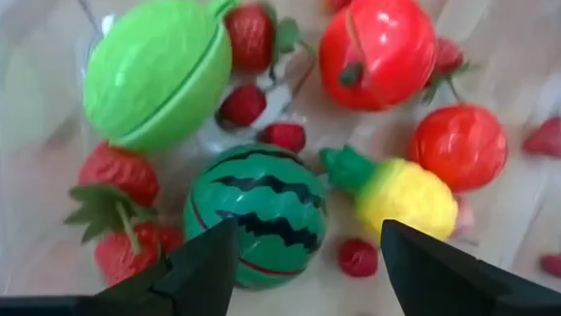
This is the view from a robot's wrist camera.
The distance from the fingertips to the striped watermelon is 2.9 centimetres.
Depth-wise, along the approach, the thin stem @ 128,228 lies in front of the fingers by 1.7 centimetres.
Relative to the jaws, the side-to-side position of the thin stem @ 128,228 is 7.4 centimetres left.
